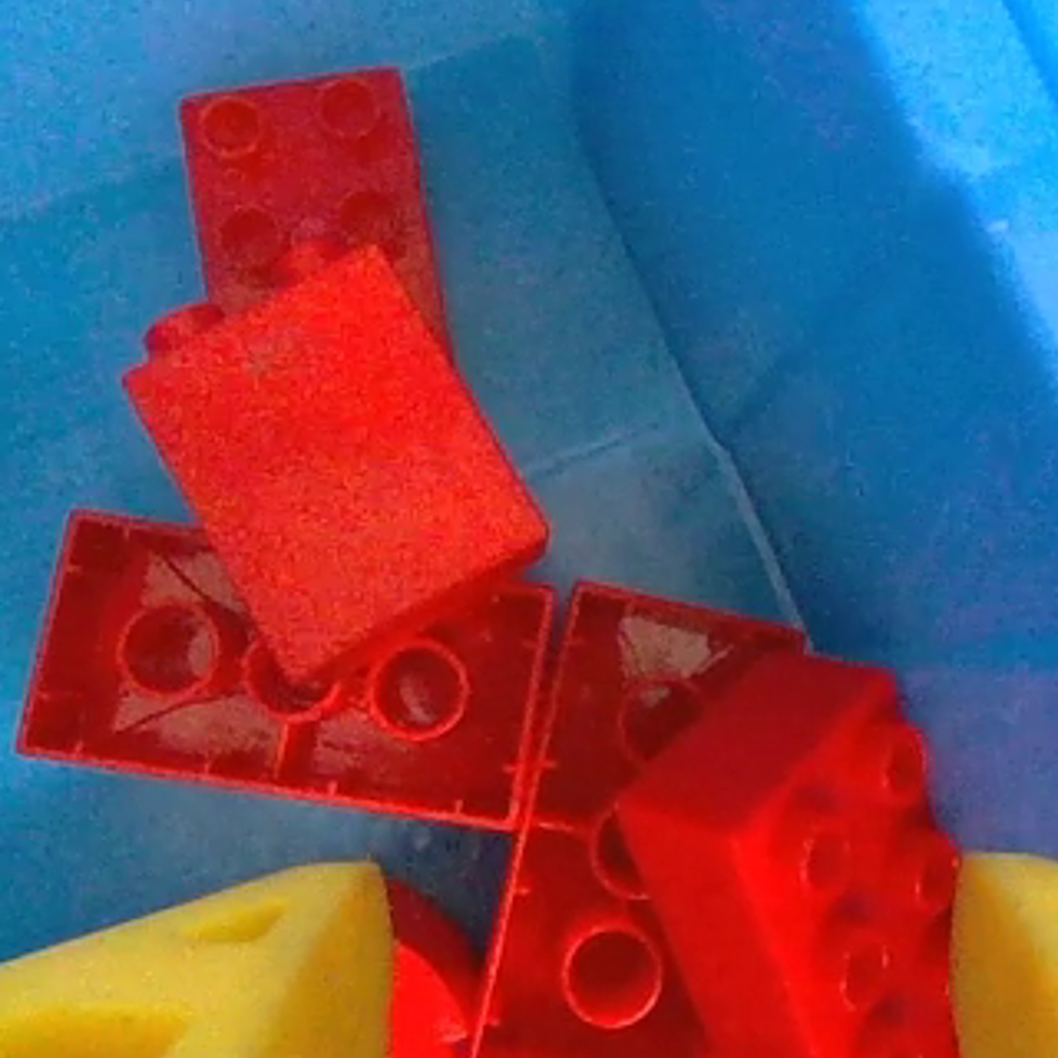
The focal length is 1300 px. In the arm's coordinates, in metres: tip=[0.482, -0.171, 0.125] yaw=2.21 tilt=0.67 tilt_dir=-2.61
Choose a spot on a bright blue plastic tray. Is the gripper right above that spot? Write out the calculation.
Bright blue plastic tray: pixel (884, 309)
Spot straight below the gripper: (623, 858)
Gap right in the image ≈ 0.020 m
Gap up in the image ≈ 0.051 m
Image right, in the arm's axes = (cos(yaw), sin(yaw)) = (cos(2.21), sin(2.21)) = (-0.597, 0.803)
Image up, in the arm's axes = (-sin(yaw), cos(yaw)) = (-0.803, -0.597)
Move = gap right * image right + gap up * image up = 0.020 * (-0.597, 0.803) + 0.051 * (-0.803, -0.597) = (-0.053, -0.014) m
New position = tip + move = (0.482, -0.171) + (-0.053, -0.014) = (0.429, -0.185) m
Length of the move = sqrt((-0.053)^2 + (-0.014)^2) = 0.055 m
Lined up (within 0.02 m)? 0.055 >= 0.02, so no
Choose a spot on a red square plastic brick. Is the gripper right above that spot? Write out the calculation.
Red square plastic brick: pixel (355, 494)
Spot straight below the gripper: (623, 858)
Gap right in the image ≈ -0.030 m
Gap up in the image ≈ 0.038 m
Image right, in the arm's axes = (cos(yaw), sin(yaw)) = (cos(2.21), sin(2.21)) = (-0.597, 0.803)
Image up, in the arm's axes = (-sin(yaw), cos(yaw)) = (-0.803, -0.597)
Move = gap right * image right + gap up * image up = -0.030 * (-0.597, 0.803) + 0.038 * (-0.803, -0.597) = (-0.013, -0.047) m
New position = tip + move = (0.482, -0.171) + (-0.013, -0.047) = (0.469, -0.218) m
Length of the move = sqrt((-0.013)^2 + (-0.047)^2) = 0.049 m
Lined up (within 0.02 m)? 0.049 >= 0.02, so no
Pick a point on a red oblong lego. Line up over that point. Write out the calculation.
Red oblong lego: pixel (798, 857)
Spot straight below the gripper: (623, 858)
Gap right in the image ≈ 0.018 m
Gap up in the image ≈ 0.000 m
Image right, in the arm's axes = (cos(yaw), sin(yaw)) = (cos(2.21), sin(2.21)) = (-0.597, 0.803)
Image up, in the arm's axes = (-sin(yaw), cos(yaw)) = (-0.803, -0.597)
Move = gap right * image right + gap up * image up = 0.018 * (-0.597, 0.803) + 0.000 * (-0.803, -0.597) = (-0.011, 0.014) m
New position = tip + move = (0.482, -0.171) + (-0.011, 0.014) = (0.471, -0.157) m
Length of the move = sqrt((-0.011)^2 + 0.014^2) = 0.018 m
Lined up to begin with (within 0.02 m)? 0.018 < 0.02, so yes
